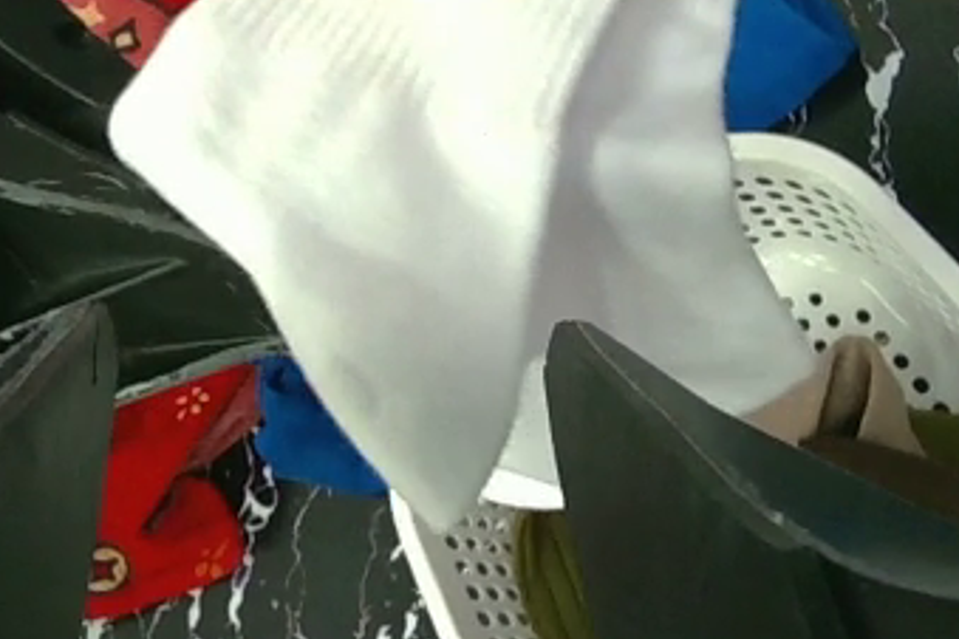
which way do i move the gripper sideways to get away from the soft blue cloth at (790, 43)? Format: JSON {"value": "left"}
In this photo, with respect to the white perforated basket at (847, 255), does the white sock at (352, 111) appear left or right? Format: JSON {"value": "left"}
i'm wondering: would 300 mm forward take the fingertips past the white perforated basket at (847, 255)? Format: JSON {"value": true}
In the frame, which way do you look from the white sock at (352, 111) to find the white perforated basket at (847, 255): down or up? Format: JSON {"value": "down"}
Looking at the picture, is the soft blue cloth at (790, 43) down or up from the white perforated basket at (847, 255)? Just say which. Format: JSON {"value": "up"}
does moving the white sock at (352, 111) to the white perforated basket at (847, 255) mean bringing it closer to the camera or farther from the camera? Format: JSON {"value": "farther"}
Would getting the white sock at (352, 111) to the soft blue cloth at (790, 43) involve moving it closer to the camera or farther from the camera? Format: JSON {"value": "farther"}
